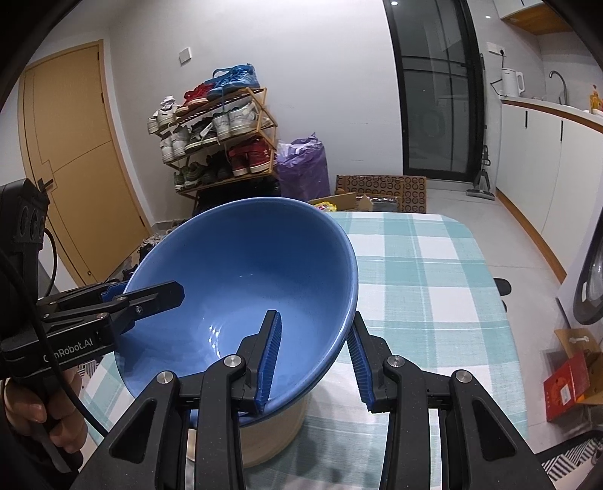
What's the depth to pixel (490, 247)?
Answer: 103.3 centimeters.
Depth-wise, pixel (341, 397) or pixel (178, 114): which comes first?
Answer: Pixel (341, 397).
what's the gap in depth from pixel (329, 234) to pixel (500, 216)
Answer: 111.7 centimeters.
